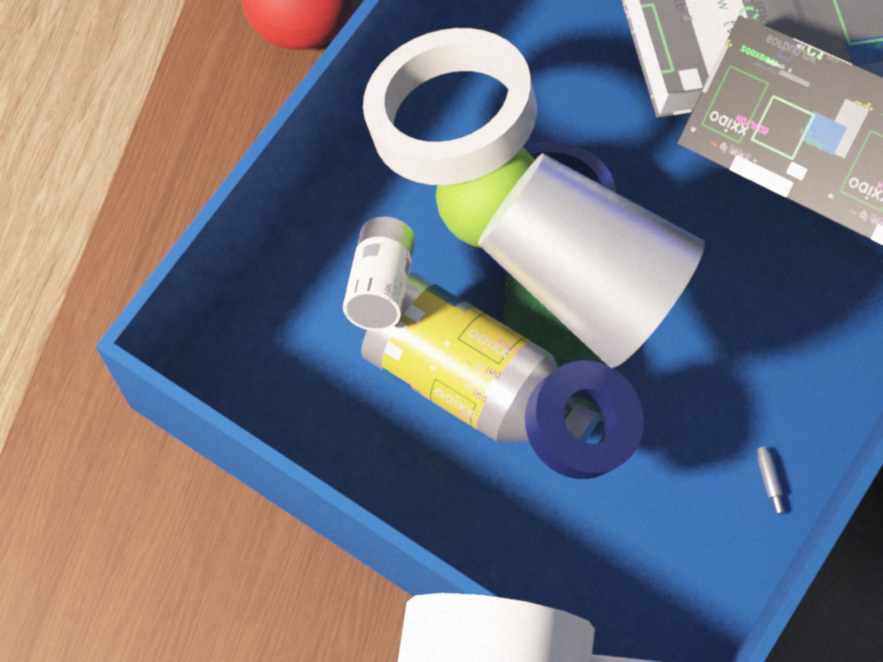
### Guess how far the cup @ (591, 257) is from the lens. [inches]
36.8

### Guess how far pixel (726, 441) is from the lens. [inches]
41.8

### Guess how far the plug @ (771, 478) is from the lens. [inches]
41.1

### Guess how far pixel (686, 244) is from the lens. [inches]
37.4

### Guess how far pixel (649, 345) is from the lens. [inches]
42.6

### Guess how far pixel (860, 362) is from the lens. [inches]
42.5

### At what distance from the camera does pixel (266, 394) appear? [inches]
42.1

